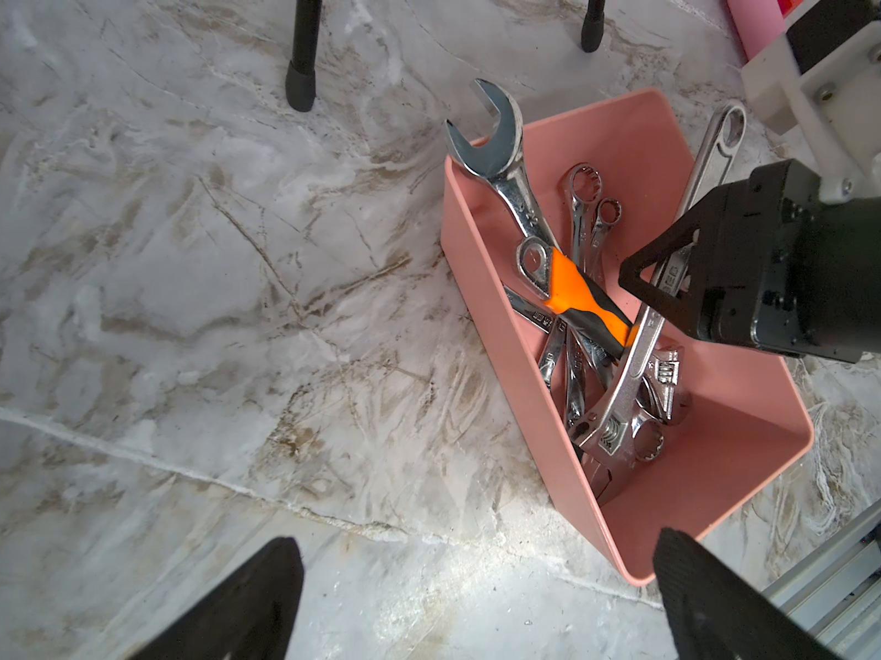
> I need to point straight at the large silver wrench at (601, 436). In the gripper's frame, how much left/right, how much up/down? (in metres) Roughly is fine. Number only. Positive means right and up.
[+0.08, -0.07]
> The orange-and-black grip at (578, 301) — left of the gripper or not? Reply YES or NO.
NO
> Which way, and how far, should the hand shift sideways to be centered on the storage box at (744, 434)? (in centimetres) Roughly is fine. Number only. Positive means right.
+18
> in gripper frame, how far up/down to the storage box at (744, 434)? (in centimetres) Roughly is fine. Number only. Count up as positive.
-7
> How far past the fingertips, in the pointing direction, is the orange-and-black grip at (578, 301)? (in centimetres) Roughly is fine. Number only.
13
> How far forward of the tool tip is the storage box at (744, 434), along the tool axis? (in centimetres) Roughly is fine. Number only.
13
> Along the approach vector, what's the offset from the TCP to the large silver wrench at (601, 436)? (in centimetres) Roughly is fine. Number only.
12
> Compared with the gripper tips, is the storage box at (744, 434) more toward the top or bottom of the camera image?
top
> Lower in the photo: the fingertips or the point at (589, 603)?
the point at (589, 603)
